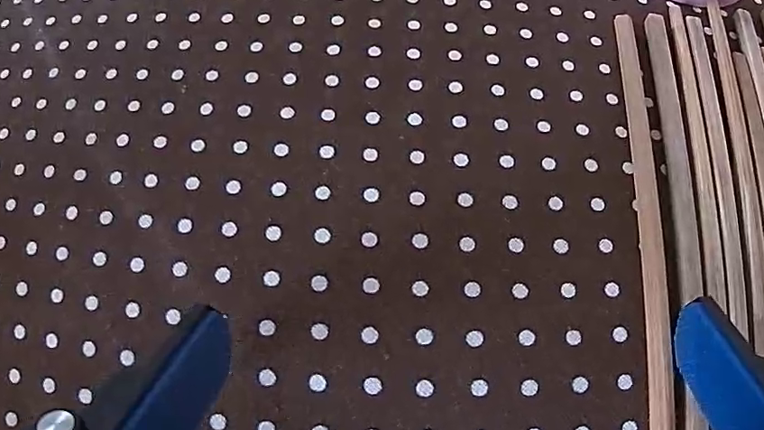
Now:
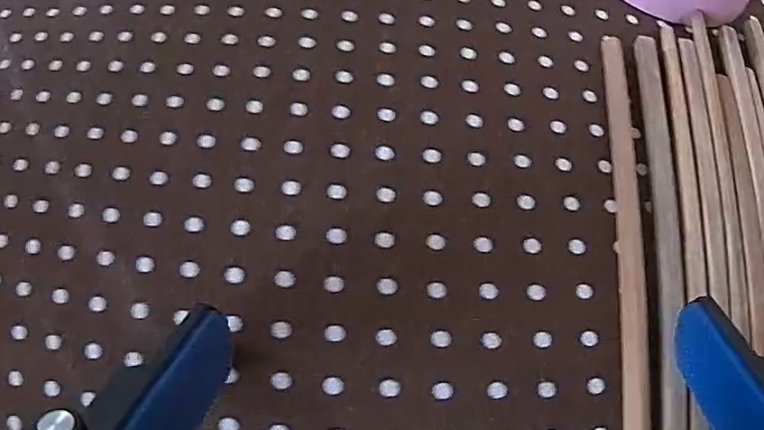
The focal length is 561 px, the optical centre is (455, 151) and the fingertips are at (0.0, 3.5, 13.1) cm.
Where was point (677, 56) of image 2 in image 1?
[685, 32]
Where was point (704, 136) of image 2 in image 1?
[713, 105]
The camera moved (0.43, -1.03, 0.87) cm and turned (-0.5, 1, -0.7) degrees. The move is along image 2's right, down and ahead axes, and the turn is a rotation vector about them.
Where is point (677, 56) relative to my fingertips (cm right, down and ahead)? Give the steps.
Same point in image 1: (685, 32)
Lens distortion: too large to triangulate
Depth ≈ 16.8 cm
Right of the camera ≈ 7.1 cm
Down from the camera ≈ -3.1 cm
Offset = (right, down, depth) - fingertips = (7.1, -3.1, 16.8) - (0.0, 3.5, 13.1) = (7.1, -6.6, 3.7) cm
Between the fingers? no
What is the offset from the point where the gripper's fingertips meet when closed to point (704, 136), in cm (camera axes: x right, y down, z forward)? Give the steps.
Same point in image 1: (713, 105)
Lens distortion: too large to triangulate
Depth ≈ 15.2 cm
Right of the camera ≈ 7.3 cm
Down from the camera ≈ -0.4 cm
Offset = (right, down, depth) - fingertips = (7.3, -0.4, 15.2) - (0.0, 3.5, 13.1) = (7.3, -3.9, 2.1) cm
Between the fingers? no
